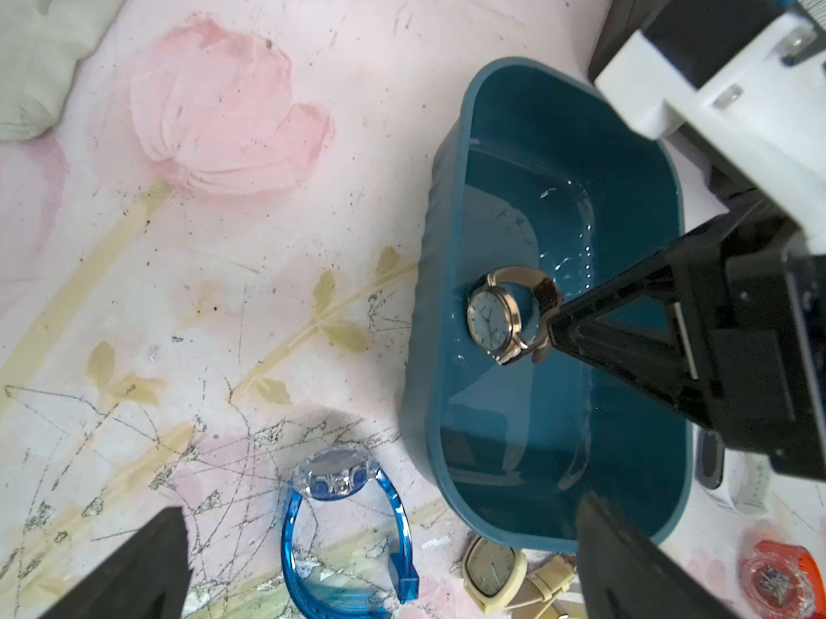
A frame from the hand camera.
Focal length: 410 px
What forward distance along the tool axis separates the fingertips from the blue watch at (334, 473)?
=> 7.3 centimetres.
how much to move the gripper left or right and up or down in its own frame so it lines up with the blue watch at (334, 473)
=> Left: 2.3 centimetres, then down: 6.5 centimetres.
